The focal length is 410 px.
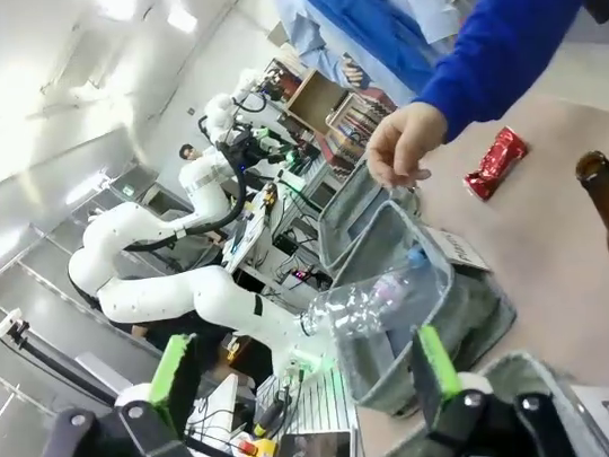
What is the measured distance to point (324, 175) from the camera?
2.298 m

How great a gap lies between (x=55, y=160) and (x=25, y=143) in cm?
78.7

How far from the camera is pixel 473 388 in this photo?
10.1 cm

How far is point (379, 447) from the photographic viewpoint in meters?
0.513

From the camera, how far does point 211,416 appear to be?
1222mm

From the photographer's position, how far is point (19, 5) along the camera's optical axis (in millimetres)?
1739

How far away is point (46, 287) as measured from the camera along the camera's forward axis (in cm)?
317.2

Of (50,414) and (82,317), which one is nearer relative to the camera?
(50,414)

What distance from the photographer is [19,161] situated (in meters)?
2.826

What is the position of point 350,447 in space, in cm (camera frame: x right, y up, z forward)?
(9.4, -44.2, 74.3)

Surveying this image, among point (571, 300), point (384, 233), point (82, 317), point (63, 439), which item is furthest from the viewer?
point (82, 317)

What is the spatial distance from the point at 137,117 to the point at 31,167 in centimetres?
191.2

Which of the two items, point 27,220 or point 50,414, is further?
point 27,220

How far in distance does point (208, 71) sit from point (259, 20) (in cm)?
92.9

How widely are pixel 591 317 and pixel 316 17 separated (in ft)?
3.517

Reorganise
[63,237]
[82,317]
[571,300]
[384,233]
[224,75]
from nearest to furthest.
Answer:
[571,300] < [384,233] < [82,317] < [63,237] < [224,75]

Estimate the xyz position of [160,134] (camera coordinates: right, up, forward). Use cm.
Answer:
(-190.8, 124.3, 511.5)

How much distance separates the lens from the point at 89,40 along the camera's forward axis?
2705mm

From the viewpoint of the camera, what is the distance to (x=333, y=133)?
2.373 metres

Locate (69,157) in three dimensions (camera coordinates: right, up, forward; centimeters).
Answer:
(-245.5, 73.9, 374.8)

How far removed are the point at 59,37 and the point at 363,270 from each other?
2850 millimetres

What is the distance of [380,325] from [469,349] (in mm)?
161

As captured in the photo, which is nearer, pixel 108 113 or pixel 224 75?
pixel 108 113
